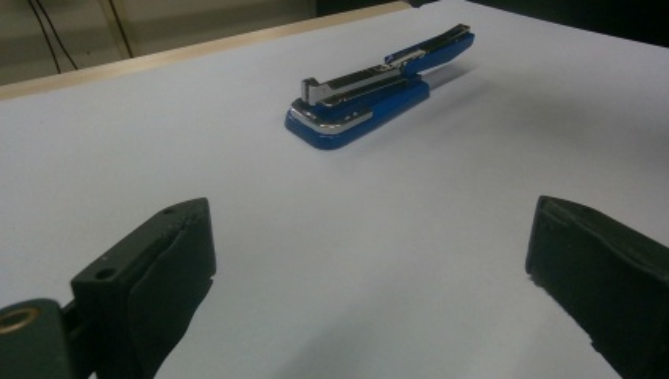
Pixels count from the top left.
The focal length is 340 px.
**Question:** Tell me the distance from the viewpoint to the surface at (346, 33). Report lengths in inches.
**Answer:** 17.3 inches.

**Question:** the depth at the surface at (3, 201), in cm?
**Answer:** 20.5 centimeters.

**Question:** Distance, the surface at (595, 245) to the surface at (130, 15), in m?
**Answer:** 1.542 meters.

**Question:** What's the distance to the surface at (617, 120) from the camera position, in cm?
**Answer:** 29.3 centimeters.

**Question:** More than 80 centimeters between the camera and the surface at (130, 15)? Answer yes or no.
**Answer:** Yes.

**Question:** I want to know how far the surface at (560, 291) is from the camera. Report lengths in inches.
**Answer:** 3.1 inches.

